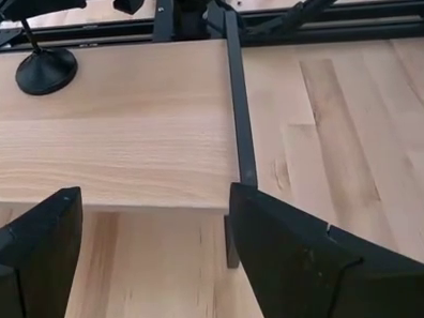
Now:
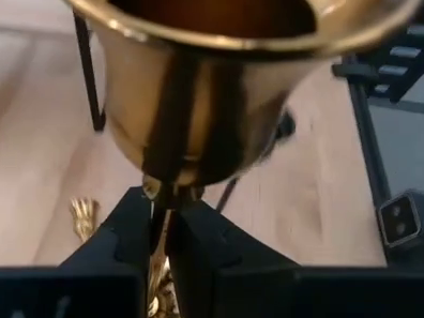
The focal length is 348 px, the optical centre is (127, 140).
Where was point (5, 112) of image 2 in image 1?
[114, 254]
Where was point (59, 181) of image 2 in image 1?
out of view
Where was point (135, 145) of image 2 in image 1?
moved
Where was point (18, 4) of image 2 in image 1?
[138, 165]
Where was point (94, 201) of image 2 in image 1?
out of view
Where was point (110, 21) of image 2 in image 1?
moved
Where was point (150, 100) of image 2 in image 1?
out of view
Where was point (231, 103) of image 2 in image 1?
moved
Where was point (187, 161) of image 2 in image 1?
moved
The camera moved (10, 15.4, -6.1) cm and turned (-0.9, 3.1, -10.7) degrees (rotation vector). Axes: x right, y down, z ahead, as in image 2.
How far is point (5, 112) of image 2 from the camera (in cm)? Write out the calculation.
Match in image 1: (114, 254)
Lens distortion: small
Corrected for the turn = (114, 254) rotated by (0.9, -3.1, 10.7) degrees = (75, 242)
Parallax in y = 242 - 112 = 130 px
Pixels from centre = 242 - 140 = 102 px
Depth = (focal length · move down - pixels from centre · move ahead) / parallax = (348 · 15.4 - 102 · (-6.1)) / 130 = (5359.2 - (-622.2)) / 130 = 5981.4 / 130 = 46.0 cm
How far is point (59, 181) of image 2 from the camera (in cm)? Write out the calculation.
Match in image 1: out of view, so can't triangulate
Depth by eye ≈ 39.5 cm
